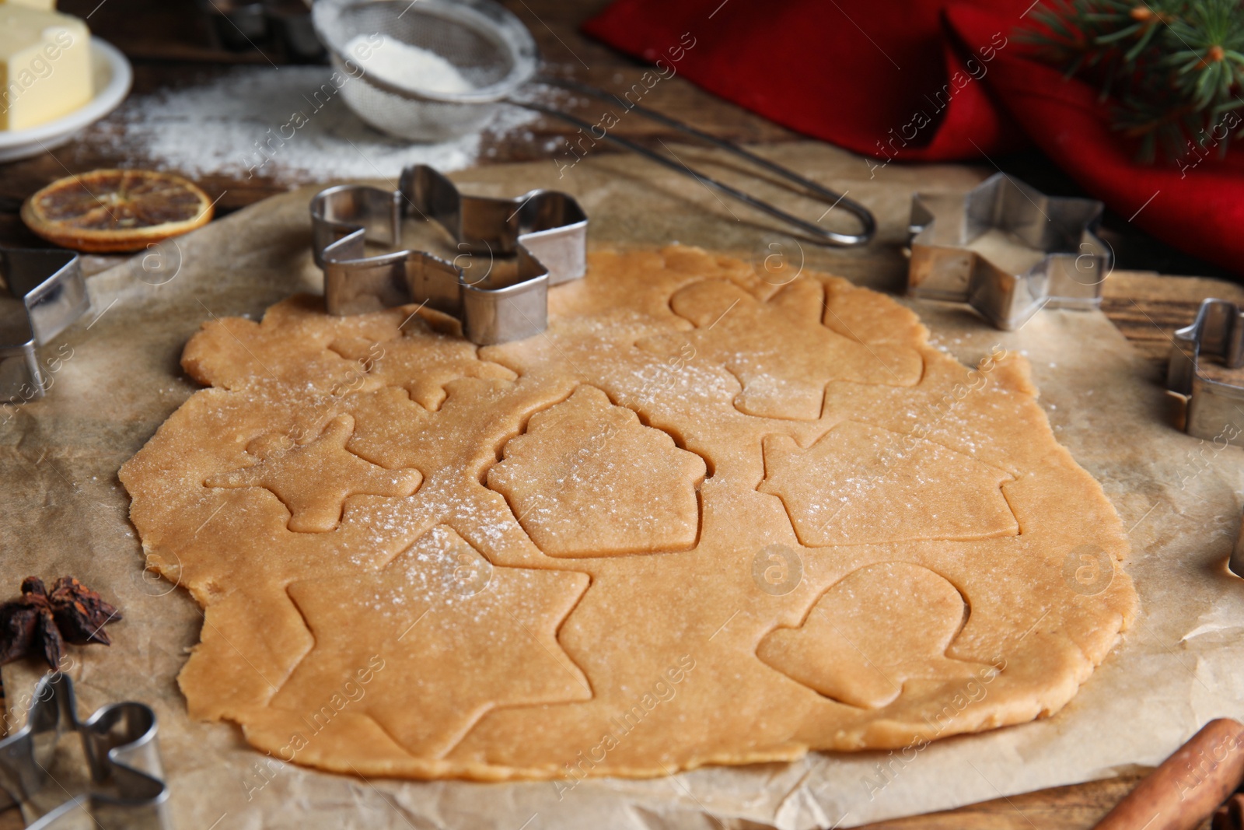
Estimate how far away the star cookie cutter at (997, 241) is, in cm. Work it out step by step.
Edges: (911, 253), (1111, 254)
True size across the view ≈ 6.2 cm
Apparent size = sqrt((1111 - 911)^2 + (254 - 253)^2) = 200 px
Focal length ≈ 2320 px
Depth = focal length * true size / apparent size = 2320 * 6.2 / 200 = 71.9 cm
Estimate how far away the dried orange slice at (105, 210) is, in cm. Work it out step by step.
Edges: (20, 210), (213, 210)
True size across the view ≈ 5.9 cm
Apparent size = 213 - 20 = 193 px
Depth = focal length * true size / apparent size = 2320 * 5.9 / 193 = 70.9 cm
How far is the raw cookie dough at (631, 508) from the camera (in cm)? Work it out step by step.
Edges: (146, 566), (1072, 457)
True size across the view ≈ 23.7 cm
Apparent size = sqrt((1072 - 146)^2 + (566 - 457)^2) = 932 px
Depth = focal length * true size / apparent size = 2320 * 23.7 / 932 = 59.0 cm
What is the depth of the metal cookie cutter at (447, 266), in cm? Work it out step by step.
Edges: (310, 216), (584, 270)
True size across the view ≈ 8.3 cm
Apparent size = sqrt((584 - 310)^2 + (270 - 216)^2) = 279 px
Depth = focal length * true size / apparent size = 2320 * 8.3 / 279 = 69.0 cm
